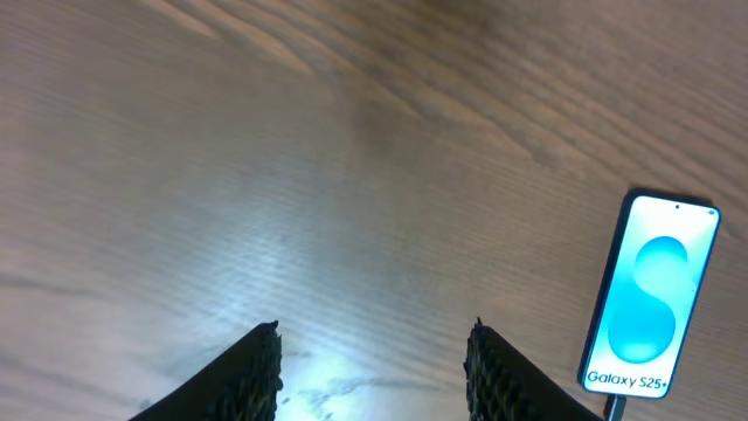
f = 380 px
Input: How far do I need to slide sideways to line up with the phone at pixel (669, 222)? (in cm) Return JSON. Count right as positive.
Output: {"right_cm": 22}
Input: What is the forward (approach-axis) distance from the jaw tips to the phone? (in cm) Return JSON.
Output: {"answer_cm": 17}
